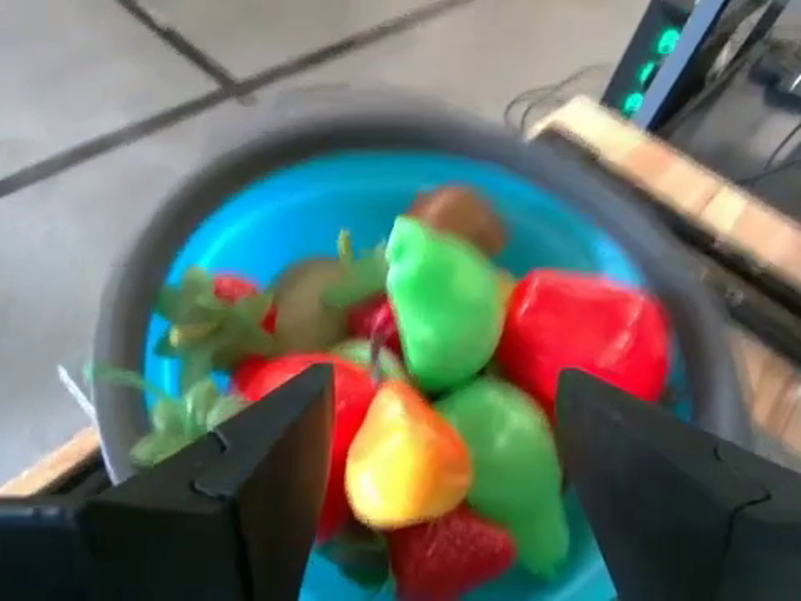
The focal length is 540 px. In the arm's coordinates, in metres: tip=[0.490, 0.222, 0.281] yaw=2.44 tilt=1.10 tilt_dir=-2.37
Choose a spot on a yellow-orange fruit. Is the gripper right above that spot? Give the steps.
Yellow-orange fruit: at (411, 454)
Going straight down, the gripper lands at: (425, 448)
Error right in the image ≈ -0.003 m
Error up in the image ≈ -0.001 m
Image right, in the arm's axes = (cos(yaw), sin(yaw)) = (cos(2.44), sin(2.44)) = (-0.764, 0.645)
Image up, in the arm's axes = (-sin(yaw), cos(yaw)) = (-0.645, -0.764)
Move = error right · image right + error up · image up = -0.003 · (-0.764, 0.645) + (-0.001) · (-0.645, -0.764) = (0.003, -0.001) m
Target = tip + move = (0.490, 0.222) + (0.003, -0.001) = (0.493, 0.221) m
Length of the move = √(0.003² + (-0.001)²) = 0.003 m
Lined up (within 0.02 m)? 0.003 < 0.02, so yes
